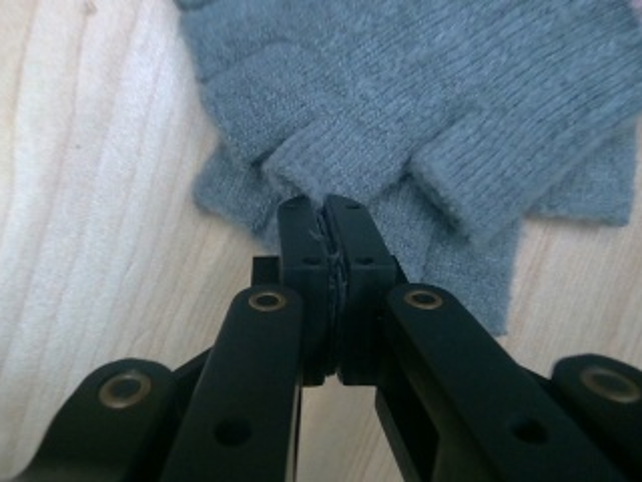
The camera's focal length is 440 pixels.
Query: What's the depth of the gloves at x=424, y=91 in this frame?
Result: approx. 12.2 cm
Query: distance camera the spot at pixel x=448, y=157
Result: approx. 11.6 cm
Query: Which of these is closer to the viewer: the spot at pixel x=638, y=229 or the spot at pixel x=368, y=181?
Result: the spot at pixel x=368, y=181
